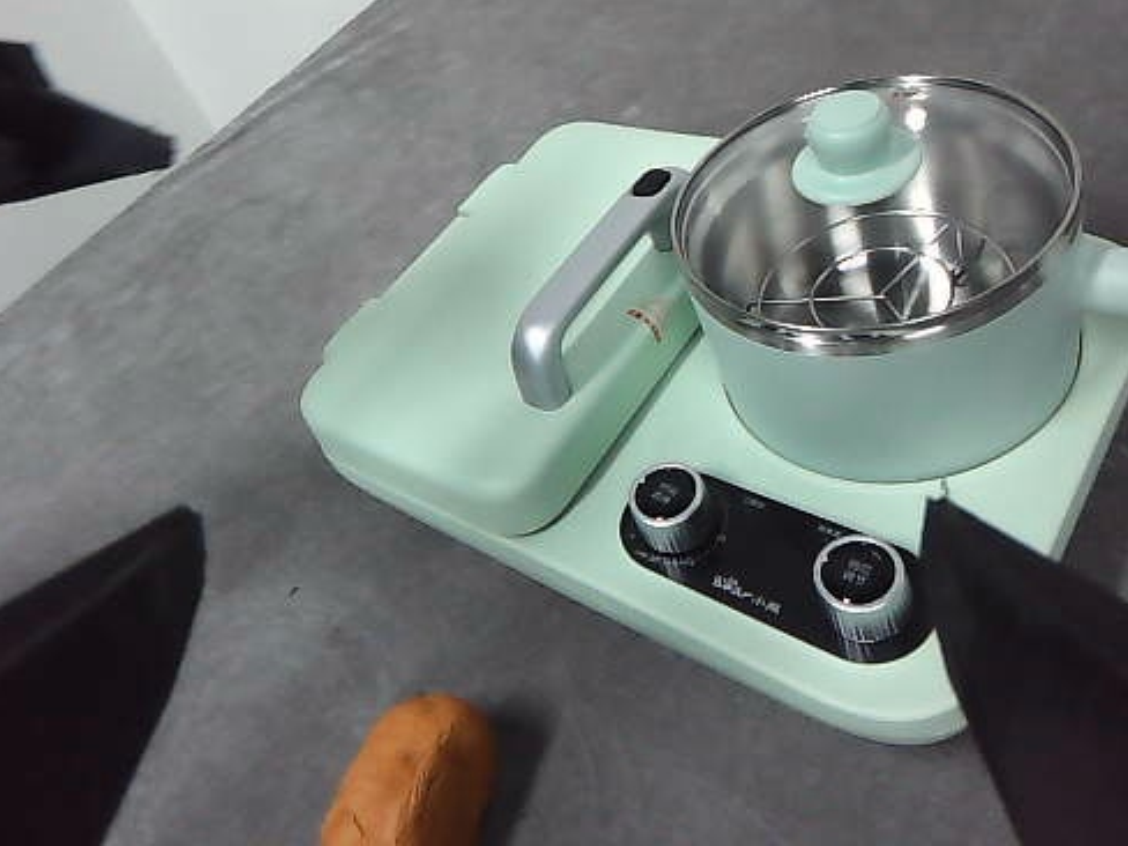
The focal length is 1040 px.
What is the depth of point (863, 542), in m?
0.389
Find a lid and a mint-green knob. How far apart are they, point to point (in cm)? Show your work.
Lid: at (884, 211), depth ≈ 42.0 cm
Mint-green knob: at (858, 153), depth ≈ 39.6 cm
Difference across the image ≈ 2.6 cm
Depth difference = 42.0 - 39.6 = 2.4 cm
Total distance = √(difference across the image² + depth difference²) = √(2.6² + 2.4²) = 3.5 cm
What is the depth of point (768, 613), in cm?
40.1
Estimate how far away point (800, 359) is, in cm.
39.2
